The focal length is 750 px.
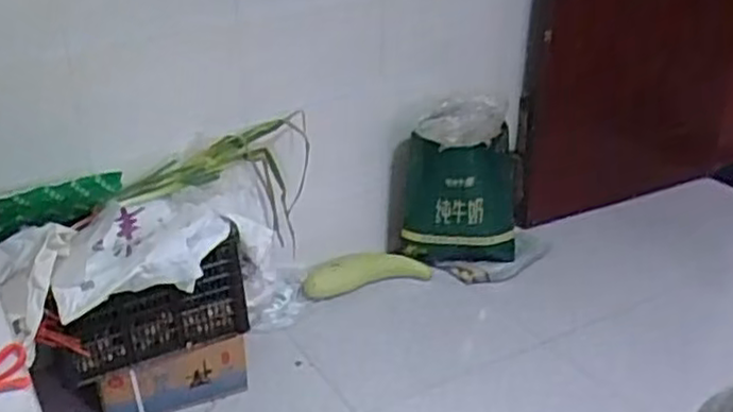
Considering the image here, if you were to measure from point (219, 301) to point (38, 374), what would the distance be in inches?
20.74

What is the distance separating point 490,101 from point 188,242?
97.6cm

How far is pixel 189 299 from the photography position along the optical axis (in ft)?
6.004

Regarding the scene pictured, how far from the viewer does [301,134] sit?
7.192 feet

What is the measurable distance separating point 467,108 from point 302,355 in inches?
33.20

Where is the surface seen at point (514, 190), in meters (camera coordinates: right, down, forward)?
(0.446, -0.046, 2.446)

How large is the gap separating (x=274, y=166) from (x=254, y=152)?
0.262 feet

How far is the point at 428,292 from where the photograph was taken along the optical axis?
7.868 ft

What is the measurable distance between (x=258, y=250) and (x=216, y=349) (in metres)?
0.286

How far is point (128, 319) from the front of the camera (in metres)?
1.776

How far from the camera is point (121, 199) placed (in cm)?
189.9

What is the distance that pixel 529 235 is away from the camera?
2574 mm

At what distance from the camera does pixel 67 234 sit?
5.573 ft

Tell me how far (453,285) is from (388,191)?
1.147ft

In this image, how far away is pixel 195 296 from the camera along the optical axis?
183.3 centimetres

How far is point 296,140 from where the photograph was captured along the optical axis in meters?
2.186

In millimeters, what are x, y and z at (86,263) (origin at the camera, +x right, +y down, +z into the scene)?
(-677, 141, 1729)

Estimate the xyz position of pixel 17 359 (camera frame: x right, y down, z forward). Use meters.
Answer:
(-0.464, 0.206, 0.935)
